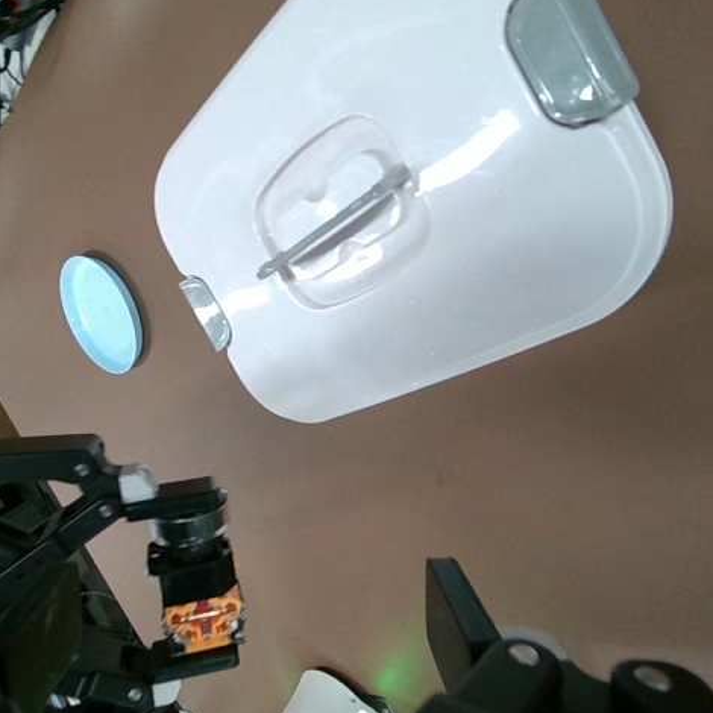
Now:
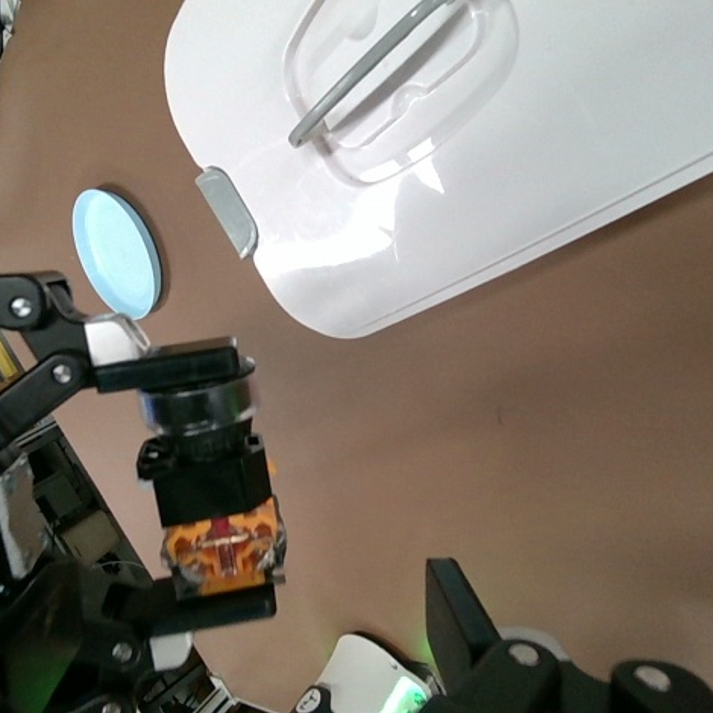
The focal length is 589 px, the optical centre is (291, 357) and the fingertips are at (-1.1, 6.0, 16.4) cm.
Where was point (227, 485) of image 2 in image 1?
[207, 578]
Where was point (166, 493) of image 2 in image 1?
[166, 585]
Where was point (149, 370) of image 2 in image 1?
[160, 507]
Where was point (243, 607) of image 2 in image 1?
[217, 660]
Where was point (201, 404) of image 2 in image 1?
[191, 527]
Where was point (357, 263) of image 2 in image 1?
[312, 367]
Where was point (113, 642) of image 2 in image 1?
[128, 688]
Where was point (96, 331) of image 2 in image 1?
[125, 481]
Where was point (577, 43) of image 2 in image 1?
[470, 233]
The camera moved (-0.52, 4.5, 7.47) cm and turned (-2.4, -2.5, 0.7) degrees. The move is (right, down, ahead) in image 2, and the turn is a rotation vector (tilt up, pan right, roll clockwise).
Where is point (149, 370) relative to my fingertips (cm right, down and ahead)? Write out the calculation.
In image 1: (160, 507)
Lens distortion: small
With the camera's turn undone = (160, 507) rotated by (2.4, 2.5, -0.7) degrees = (190, 481)
Parallax in y = 481 − 370 = 111 px
Pixels from centre = 481 − 357 = 124 px
Depth = (focal length × move down − pixels from centre × move ahead) ÷ parallax = (589 × 4.5 − 124 × 7.47) ÷ 111 = (2650.5 − 926.28) ÷ 111 = 1724.22 ÷ 111 = 15.5 cm
Right of the camera = (x − centre x) × depth ÷ focal length = (149 − 291) × 15.5 ÷ 589 = -3.7 cm
Down from the camera = (y − centre y) × depth ÷ focal length = (370 − 357) × 15.5 ÷ 589 = 0.3 cm
Offset = (right, down, depth) − fingertips = (-3.7, 0.3, 15.5) − (-1.1, 6.0, 16.4) = (-2.6, -5.7, -0.9) cm
Would closing now pinch that exact spot? no
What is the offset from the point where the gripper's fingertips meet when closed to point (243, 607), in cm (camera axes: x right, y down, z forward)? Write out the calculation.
In image 1: (217, 660)
Lens distortion: small, but the parallax is too slight for a reliable depth
Depth ≈ 17.2 cm
Right of the camera = (x − centre x) × depth ÷ focal length = (243 − 291) × 17.2 ÷ 589 = -1.4 cm
Down from the camera = (y − centre y) × depth ÷ focal length = (607 − 357) × 17.2 ÷ 589 = 7.3 cm
Offset = (right, down, depth) − fingertips = (-1.4, 7.3, 17.2) − (-1.1, 6.0, 16.4) = (-0.3, 1.3, 0.8) cm
Would closing now pinch that exact spot? maybe
